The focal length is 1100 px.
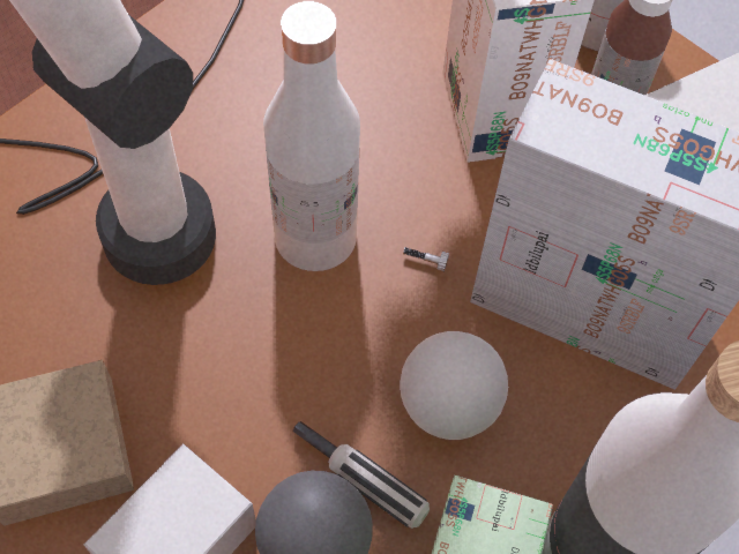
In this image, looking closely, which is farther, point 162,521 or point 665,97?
point 665,97

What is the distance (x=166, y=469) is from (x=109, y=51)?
251 mm

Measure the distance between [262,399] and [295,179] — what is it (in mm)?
156

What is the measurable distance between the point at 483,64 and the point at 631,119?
0.156 metres

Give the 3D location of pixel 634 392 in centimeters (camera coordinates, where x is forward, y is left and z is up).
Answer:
(75.7, -18.3, -8.0)

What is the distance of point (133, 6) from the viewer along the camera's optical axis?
4.523 ft

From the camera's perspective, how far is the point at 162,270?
0.765 m

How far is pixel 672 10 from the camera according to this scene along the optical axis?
6.719ft

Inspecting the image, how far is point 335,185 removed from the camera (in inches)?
27.62

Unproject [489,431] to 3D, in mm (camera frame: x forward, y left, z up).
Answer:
(741, -80, -104)

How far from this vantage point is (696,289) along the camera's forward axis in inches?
25.43

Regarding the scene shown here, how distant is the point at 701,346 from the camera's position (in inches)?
27.41

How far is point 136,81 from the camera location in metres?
0.600

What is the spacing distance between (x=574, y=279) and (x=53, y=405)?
0.339 meters

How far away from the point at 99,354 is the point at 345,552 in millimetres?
233

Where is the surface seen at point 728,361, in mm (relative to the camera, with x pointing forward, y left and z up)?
(439, -144, -34)

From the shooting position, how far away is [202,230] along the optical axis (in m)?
0.769

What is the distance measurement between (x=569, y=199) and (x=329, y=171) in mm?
152

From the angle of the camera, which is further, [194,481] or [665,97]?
[665,97]

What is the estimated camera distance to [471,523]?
0.630 meters
